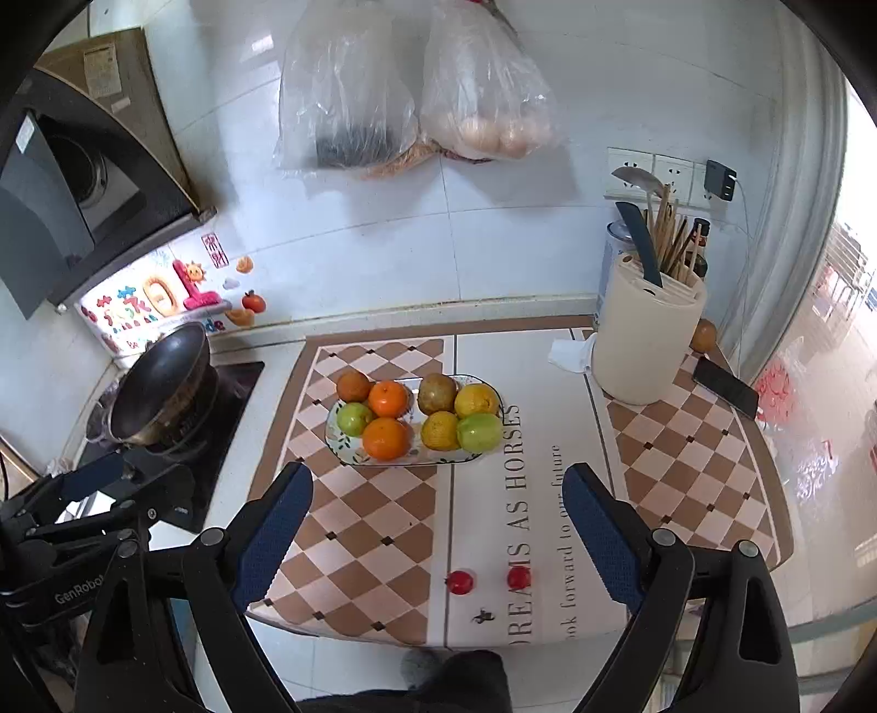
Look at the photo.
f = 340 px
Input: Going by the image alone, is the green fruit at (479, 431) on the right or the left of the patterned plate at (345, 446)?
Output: right
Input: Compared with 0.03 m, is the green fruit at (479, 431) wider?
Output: yes
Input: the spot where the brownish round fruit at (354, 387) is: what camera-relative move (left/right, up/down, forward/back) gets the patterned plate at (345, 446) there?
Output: 0.015 m right, then 0.092 m up, then 0.009 m forward
